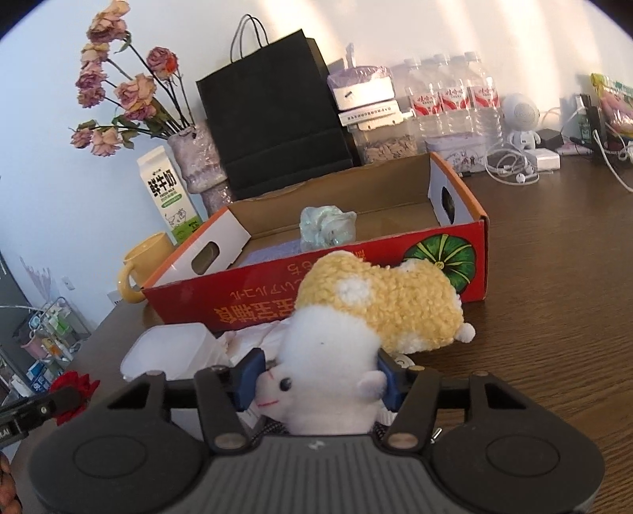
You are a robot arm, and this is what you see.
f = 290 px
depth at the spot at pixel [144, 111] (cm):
43
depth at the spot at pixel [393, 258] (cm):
20
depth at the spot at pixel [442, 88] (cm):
44
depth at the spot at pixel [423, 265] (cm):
16
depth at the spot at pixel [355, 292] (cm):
14
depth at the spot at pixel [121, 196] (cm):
80
